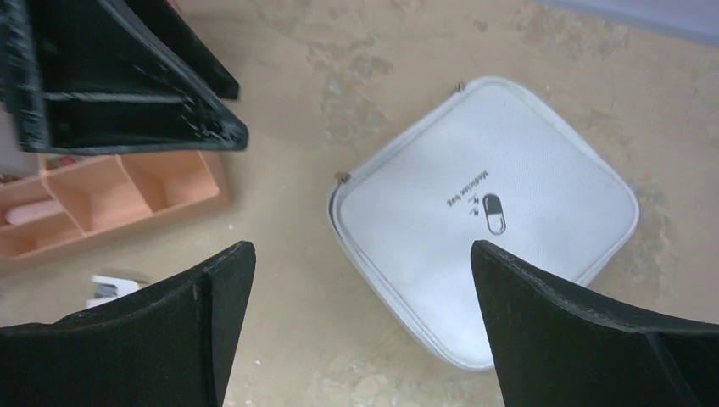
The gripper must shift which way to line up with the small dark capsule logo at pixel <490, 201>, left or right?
Right, that's it.
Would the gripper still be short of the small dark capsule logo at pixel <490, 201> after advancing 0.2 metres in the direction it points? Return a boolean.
False
